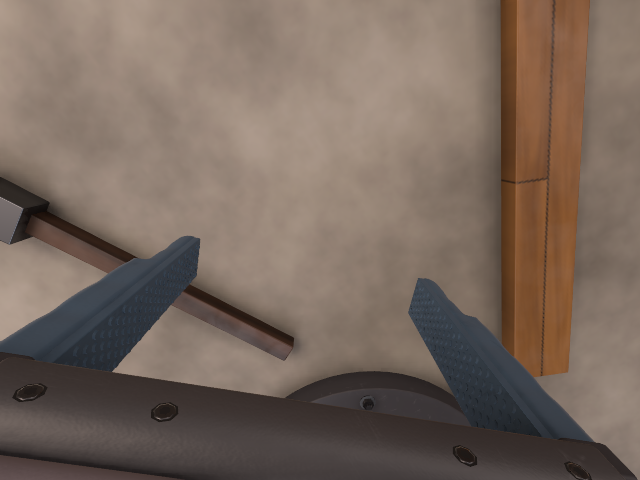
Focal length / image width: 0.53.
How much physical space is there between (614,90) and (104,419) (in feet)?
2.20

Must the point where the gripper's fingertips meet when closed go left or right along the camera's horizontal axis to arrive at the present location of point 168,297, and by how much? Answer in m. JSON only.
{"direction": "left", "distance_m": 0.063}

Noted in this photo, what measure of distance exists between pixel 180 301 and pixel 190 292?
1.9 centimetres

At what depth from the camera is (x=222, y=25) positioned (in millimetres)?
454

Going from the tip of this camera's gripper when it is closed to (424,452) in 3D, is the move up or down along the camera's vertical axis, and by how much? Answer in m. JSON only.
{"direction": "down", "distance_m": 0.019}

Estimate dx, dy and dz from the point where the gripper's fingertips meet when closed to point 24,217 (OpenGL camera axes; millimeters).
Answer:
(-394, 52, -265)

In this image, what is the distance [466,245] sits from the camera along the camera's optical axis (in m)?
0.55

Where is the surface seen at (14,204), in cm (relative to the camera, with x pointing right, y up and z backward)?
(-40.4, 4.7, -46.0)

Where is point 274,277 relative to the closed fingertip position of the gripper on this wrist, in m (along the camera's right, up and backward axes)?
(-0.065, -0.038, -0.345)

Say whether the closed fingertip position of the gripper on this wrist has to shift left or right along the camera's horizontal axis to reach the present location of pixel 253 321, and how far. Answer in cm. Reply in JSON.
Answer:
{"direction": "left", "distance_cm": 9.9}

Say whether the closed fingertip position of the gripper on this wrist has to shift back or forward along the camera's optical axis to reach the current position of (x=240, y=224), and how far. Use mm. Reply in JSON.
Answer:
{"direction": "forward", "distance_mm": 320}

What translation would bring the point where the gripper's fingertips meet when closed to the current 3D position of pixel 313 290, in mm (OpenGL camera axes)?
(-3, -59, -353)

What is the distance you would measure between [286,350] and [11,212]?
42.5 cm

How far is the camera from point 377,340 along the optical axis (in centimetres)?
58.8

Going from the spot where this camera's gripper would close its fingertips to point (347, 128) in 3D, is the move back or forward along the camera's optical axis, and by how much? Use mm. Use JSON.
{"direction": "forward", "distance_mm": 287}

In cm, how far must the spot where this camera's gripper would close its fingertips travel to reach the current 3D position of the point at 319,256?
33.7

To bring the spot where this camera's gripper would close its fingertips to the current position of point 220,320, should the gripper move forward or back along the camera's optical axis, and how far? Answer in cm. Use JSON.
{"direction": "forward", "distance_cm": 32.9}

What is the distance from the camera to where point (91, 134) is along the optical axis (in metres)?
0.49

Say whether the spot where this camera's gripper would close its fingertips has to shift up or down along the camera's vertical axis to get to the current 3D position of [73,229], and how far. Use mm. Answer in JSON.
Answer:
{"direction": "up", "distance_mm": 37}

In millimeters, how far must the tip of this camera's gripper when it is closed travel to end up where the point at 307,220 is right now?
325
